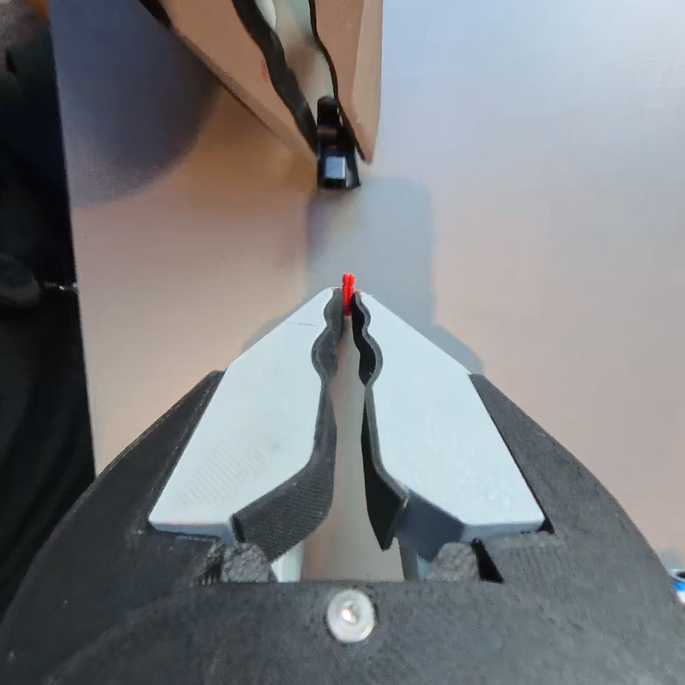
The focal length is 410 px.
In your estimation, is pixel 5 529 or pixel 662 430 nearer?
pixel 662 430

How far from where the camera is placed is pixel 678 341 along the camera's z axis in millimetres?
147

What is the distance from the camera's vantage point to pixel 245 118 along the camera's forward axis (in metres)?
0.162

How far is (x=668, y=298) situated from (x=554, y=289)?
4.0 centimetres

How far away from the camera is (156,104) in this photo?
6.50 inches

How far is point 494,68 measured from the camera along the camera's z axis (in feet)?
0.498

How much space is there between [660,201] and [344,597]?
0.172 m

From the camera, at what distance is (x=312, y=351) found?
103 millimetres

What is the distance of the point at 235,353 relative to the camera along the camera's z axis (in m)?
0.164

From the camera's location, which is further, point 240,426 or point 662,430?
point 662,430

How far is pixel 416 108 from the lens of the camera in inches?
6.10

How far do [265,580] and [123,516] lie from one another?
2.6 cm

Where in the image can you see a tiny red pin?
(348, 289)

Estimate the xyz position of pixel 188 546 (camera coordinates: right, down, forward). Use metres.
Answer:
(-0.023, 0.030, 0.062)

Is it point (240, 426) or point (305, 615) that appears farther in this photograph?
point (240, 426)

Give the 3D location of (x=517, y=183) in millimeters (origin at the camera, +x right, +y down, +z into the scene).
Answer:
(66, -60, 152)

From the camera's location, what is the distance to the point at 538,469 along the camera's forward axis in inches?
2.88
